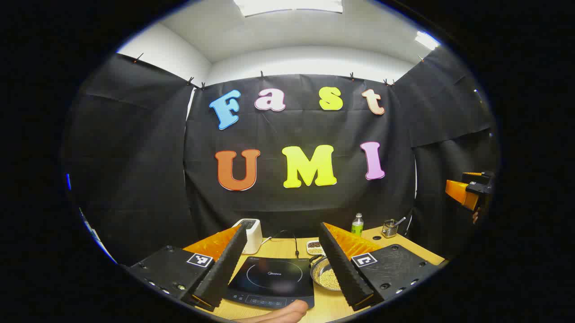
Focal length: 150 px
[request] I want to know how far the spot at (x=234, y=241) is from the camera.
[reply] Its depth is about 9.6 cm.
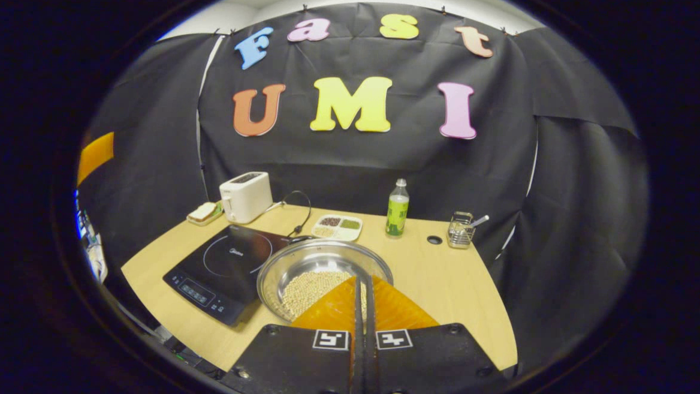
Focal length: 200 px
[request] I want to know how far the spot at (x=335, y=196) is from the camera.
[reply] Its depth is about 92.3 cm.
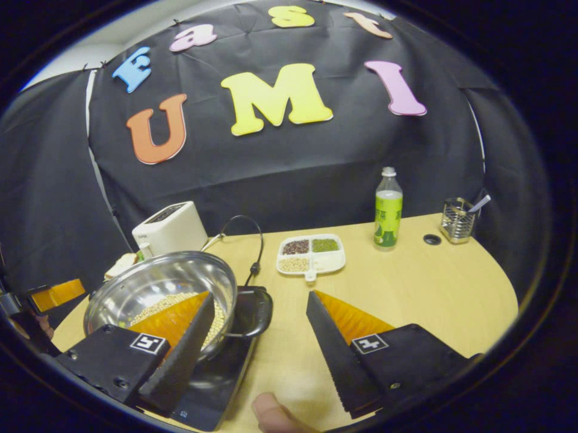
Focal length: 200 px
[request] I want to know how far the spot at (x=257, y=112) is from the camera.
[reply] Its depth is about 59.4 cm.
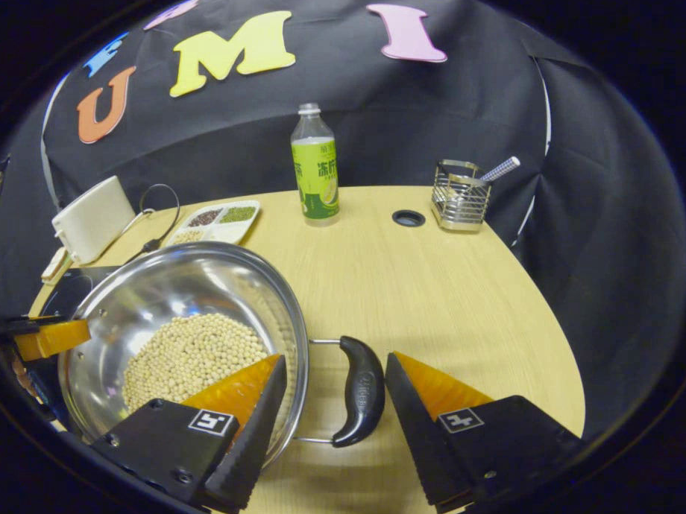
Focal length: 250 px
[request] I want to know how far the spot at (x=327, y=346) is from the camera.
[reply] Its depth is about 20.9 cm.
